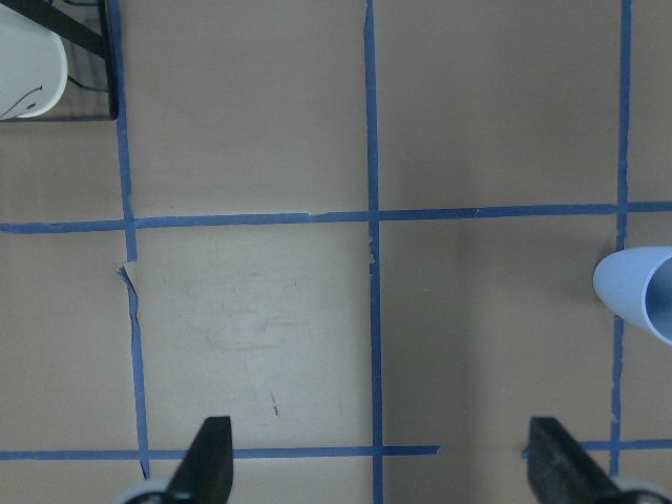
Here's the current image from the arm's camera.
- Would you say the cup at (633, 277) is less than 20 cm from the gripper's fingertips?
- no
